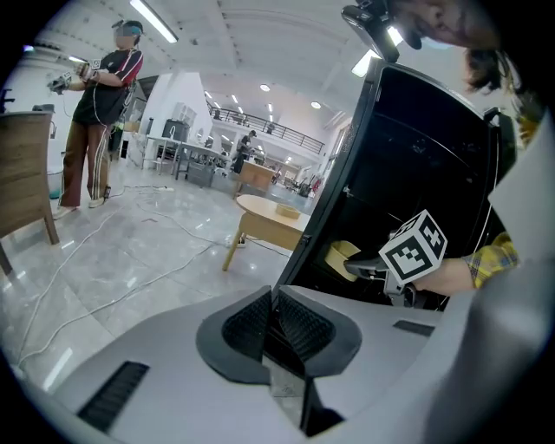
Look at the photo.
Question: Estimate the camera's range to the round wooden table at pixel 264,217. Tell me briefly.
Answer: The camera is separated from the round wooden table at pixel 264,217 by 0.626m.

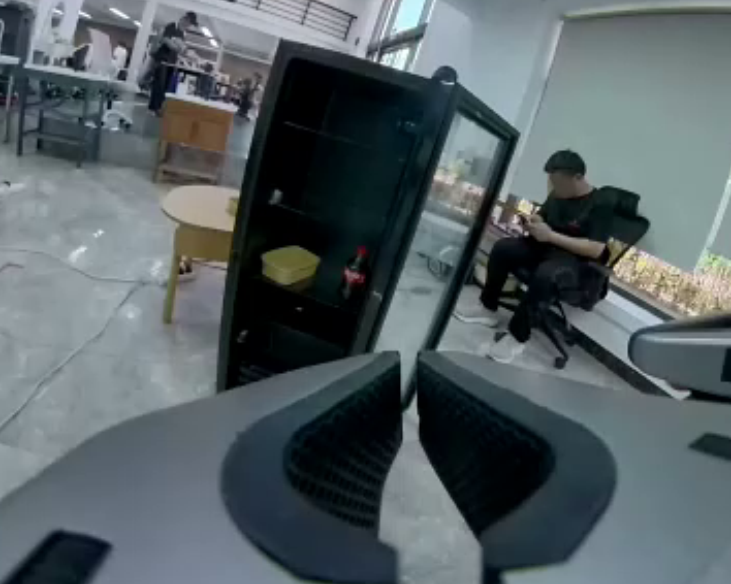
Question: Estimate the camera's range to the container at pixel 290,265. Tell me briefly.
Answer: The camera is separated from the container at pixel 290,265 by 0.845m.

